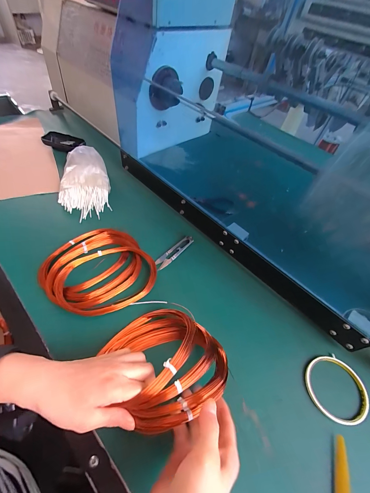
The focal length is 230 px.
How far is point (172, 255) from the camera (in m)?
0.442
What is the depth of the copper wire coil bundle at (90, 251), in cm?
39.4
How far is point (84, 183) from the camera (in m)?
0.494
